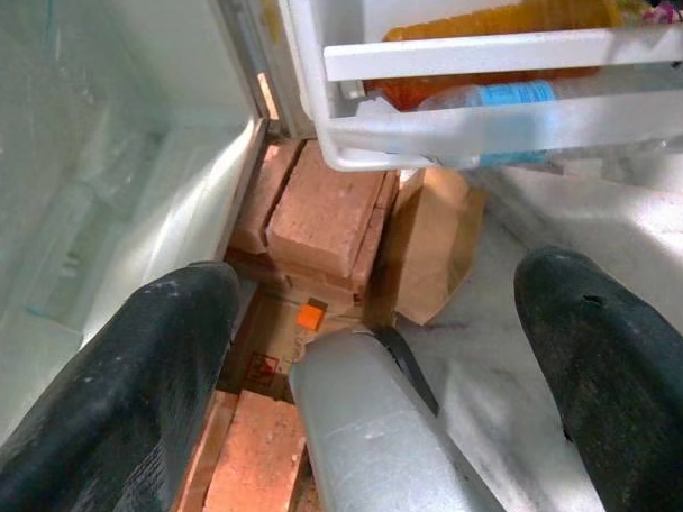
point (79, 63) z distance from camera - 35.9 centimeters
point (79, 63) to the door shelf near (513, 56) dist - 32.6 centimeters
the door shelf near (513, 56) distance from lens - 30.5 centimeters
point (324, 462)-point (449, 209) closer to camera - Point (324, 462)
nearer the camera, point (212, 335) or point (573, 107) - Point (212, 335)
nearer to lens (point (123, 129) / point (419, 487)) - Point (419, 487)
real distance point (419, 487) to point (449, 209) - 51.0 centimeters
